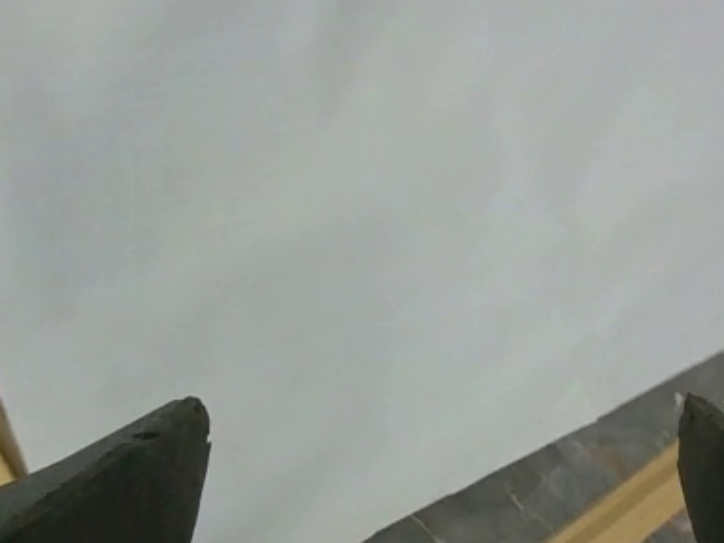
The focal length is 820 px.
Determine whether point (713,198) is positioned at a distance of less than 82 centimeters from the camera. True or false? true
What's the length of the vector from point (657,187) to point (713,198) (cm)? 3.6
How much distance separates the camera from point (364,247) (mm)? 320
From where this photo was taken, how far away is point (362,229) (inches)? 12.6
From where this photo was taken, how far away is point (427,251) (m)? 0.329
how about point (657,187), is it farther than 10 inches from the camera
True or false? true
